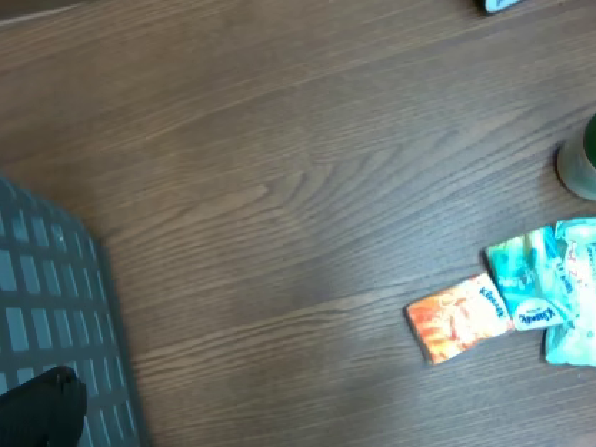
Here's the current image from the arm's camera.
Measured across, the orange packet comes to 48 millimetres.
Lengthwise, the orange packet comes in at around 74 millimetres.
